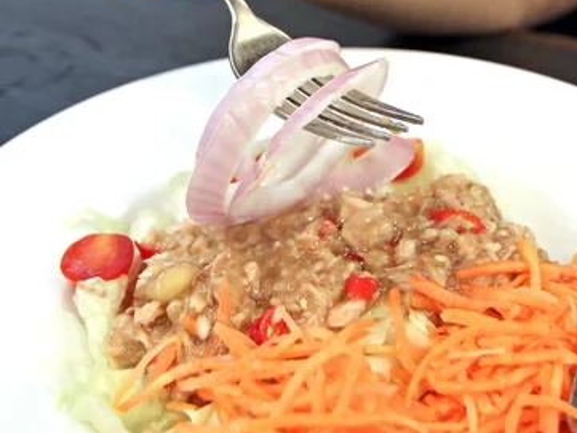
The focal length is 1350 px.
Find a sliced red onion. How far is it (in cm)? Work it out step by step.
Pixel: (291, 144)
Edges: (187, 203), (387, 72)
Span in the image = sqrt((387 - 187)**2 + (203 - 72)**2) = 239 px
Physical span ~ 6.8 cm
Depth = focal length * physical span / span in the image = 1350 * 6.8 / 239 = 38.4 cm
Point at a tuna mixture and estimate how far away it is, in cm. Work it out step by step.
Pixel: (309, 264)
Edges: (117, 318), (526, 229)
Span in the image = sqrt((526 - 117)**2 + (318 - 229)**2) = 419 px
Physical span ~ 11.9 cm
Depth = focal length * physical span / span in the image = 1350 * 11.9 / 419 = 38.3 cm
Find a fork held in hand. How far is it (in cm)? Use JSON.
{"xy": [245, 23], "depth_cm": 41.2}
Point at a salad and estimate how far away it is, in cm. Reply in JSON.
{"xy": [328, 329], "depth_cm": 36.1}
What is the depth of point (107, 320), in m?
0.383
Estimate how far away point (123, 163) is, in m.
0.443
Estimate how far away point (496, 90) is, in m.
0.461
